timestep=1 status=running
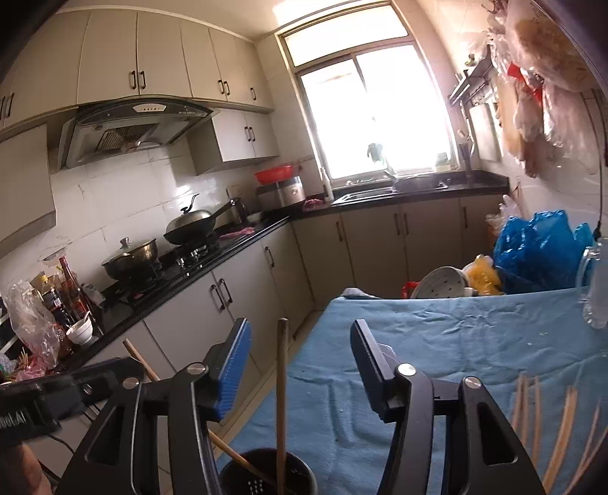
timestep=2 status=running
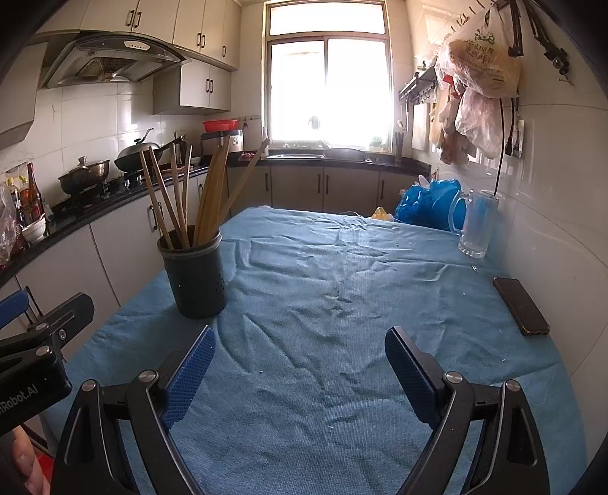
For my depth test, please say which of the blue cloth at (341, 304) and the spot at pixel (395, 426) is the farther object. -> the blue cloth at (341, 304)
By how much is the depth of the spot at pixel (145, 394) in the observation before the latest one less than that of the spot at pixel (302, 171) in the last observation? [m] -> 1.40 metres
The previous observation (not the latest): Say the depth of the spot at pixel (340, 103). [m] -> 1.61 metres
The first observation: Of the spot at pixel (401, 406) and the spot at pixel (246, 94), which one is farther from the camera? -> the spot at pixel (246, 94)
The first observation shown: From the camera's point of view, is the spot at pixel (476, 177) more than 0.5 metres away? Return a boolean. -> true
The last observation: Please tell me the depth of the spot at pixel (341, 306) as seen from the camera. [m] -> 0.30 metres
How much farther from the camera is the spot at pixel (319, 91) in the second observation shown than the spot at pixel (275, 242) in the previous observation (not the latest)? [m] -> 0.28 metres
